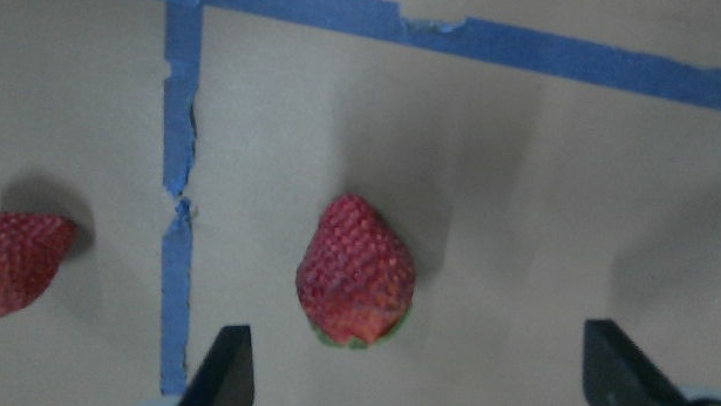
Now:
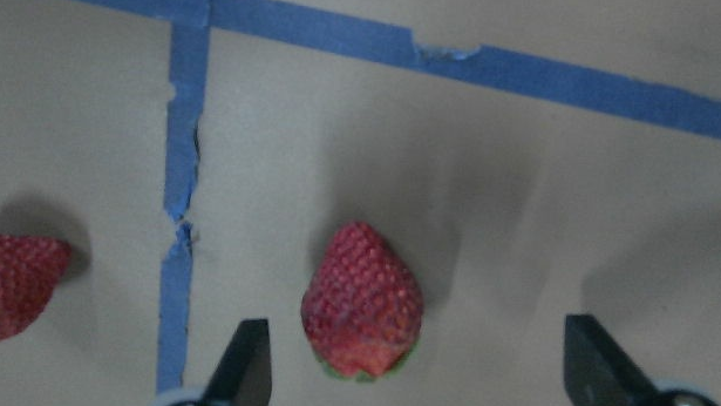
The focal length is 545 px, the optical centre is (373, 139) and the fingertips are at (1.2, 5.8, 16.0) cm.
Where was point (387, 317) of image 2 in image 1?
[378, 285]
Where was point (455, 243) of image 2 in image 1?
[446, 214]
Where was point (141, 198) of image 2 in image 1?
[141, 175]
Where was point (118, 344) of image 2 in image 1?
[123, 318]
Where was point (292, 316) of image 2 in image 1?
[289, 287]
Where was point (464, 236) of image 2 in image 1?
[455, 207]
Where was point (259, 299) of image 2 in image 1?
[258, 272]
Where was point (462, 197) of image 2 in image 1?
[453, 169]
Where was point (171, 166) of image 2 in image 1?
[169, 142]
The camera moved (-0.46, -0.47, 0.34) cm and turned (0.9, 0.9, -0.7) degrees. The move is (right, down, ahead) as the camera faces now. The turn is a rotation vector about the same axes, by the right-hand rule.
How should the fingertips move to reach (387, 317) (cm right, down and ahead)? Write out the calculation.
In image 1: (378, 285)
Lens distortion: small
Corrected for the turn = (378, 285) rotated by (-0.9, -0.9, 0.7) degrees = (368, 294)
Parallax in y = 294 - 317 = -23 px
Pixels from centre = 294 - 139 = 155 px
Depth = (focal length × move down - pixels from centre × move ahead) / parallax = (545 × (-0.47) - 155 × 0.34) / (-23) = (-256.15 - 52.7) / (-23) = -308.85 / (-23) = 13.4 cm
Right of the camera = (x - centre x) × depth / focal length = (387 - 373) × 13.4 / 545 = 0.3 cm
Down from the camera = (y - centre y) × depth / focal length = (317 - 139) × 13.4 / 545 = 4.4 cm
From the fingertips = (right, down, depth) - fingertips = (0.3, 4.4, 13.4) - (1.2, 5.8, 16.0) = (-0.9, -1.4, -2.6) cm
Is that point where the fingertips would close? maybe
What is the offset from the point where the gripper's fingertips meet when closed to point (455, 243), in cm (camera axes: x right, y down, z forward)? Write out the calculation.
In image 1: (446, 214)
Lens distortion: small
Corrected for the turn = (446, 214) rotated by (-0.9, -0.9, 0.7) degrees = (436, 223)
Parallax in y = 223 - 243 = -20 px
Pixels from centre = 223 - 139 = 84 px
Depth = (focal length × move down - pixels from centre × move ahead) / parallax = (545 × (-0.47) - 84 × 0.34) / (-20) = (-256.15 - 28.56) / (-20) = -284.71 / (-20) = 14.2 cm
Right of the camera = (x - centre x) × depth / focal length = (455 - 373) × 14.2 / 545 = 2.1 cm
Down from the camera = (y - centre y) × depth / focal length = (243 - 139) × 14.2 / 545 = 2.7 cm
From the fingertips = (right, down, depth) - fingertips = (2.1, 2.7, 14.2) - (1.2, 5.8, 16.0) = (0.9, -3.1, -1.8) cm
Is that point where the fingertips would close? no
